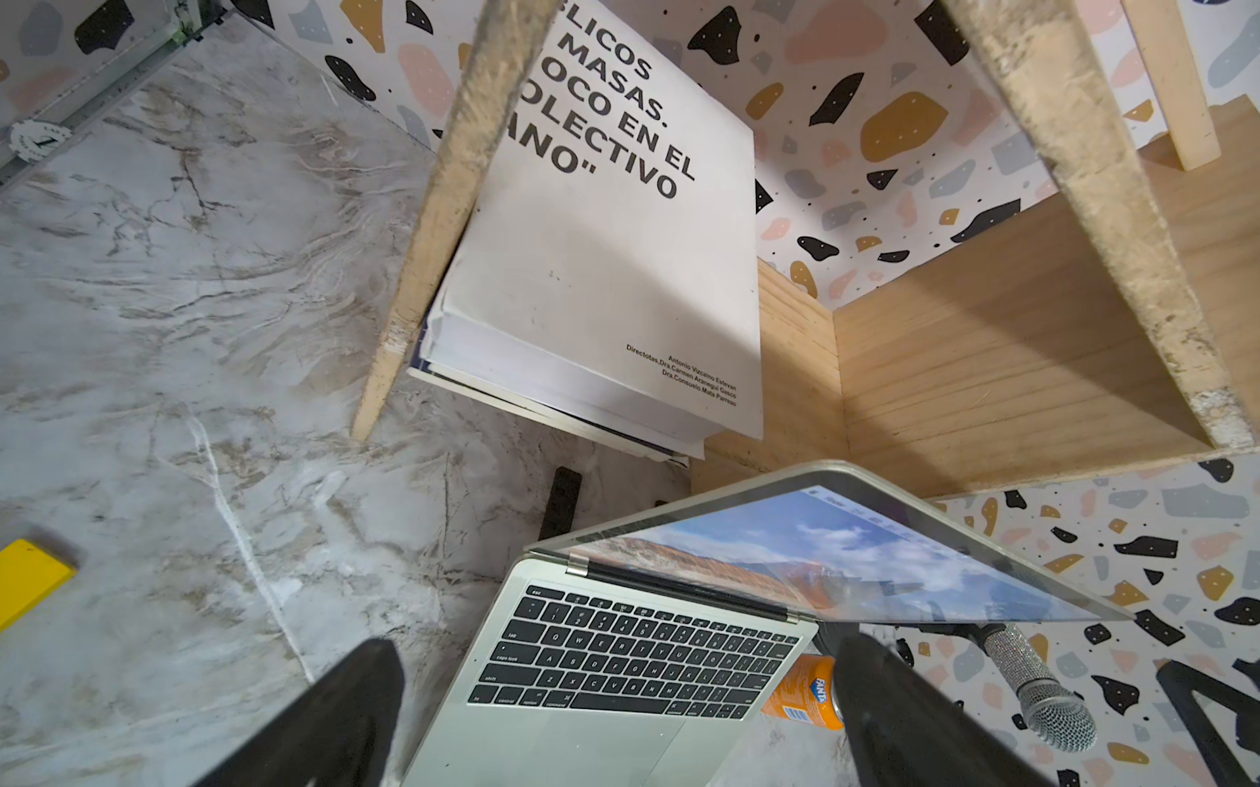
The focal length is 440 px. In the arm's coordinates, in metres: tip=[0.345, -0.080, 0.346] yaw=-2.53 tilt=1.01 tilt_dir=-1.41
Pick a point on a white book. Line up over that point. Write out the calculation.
White book: pixel (597, 309)
Where the gripper would land: (379, 626)
Gap right in the image ≈ 0.018 m
Gap up in the image ≈ 0.116 m
Image right, in the arm's axes = (cos(yaw), sin(yaw)) = (cos(-2.53), sin(-2.53)) = (-0.819, -0.574)
Image up, in the arm's axes = (-sin(yaw), cos(yaw)) = (0.574, -0.819)
Move = gap right · image right + gap up · image up = 0.018 · (-0.819, -0.574) + 0.116 · (0.574, -0.819) = (0.052, -0.105) m
Goal = tip + move = (0.345, -0.080) + (0.052, -0.105) = (0.397, -0.185) m
Distance to move = √(0.052² + (-0.105)²) = 0.117 m
Lined up before the move (within 0.02 m)? 0.117 ≥ 0.02, so no
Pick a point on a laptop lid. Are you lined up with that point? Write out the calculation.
Laptop lid: pixel (811, 539)
Where the gripper would land: (379, 626)
Gap right in the image ≈ 0.103 m
Gap up in the image ≈ 0.033 m
Image right, in the arm's axes = (cos(yaw), sin(yaw)) = (cos(-2.53), sin(-2.53)) = (-0.819, -0.574)
Image up, in the arm's axes = (-sin(yaw), cos(yaw)) = (0.574, -0.819)
Move = gap right · image right + gap up · image up = 0.103 · (-0.819, -0.574) + 0.033 · (0.574, -0.819) = (-0.065, -0.086) m
Goal = tip + move = (0.345, -0.080) + (-0.065, -0.086) = (0.280, -0.166) m
Distance to move = √((-0.065)² + (-0.086)²) = 0.108 m
Lined up (within 0.02 m)? 0.108 ≥ 0.02, so no
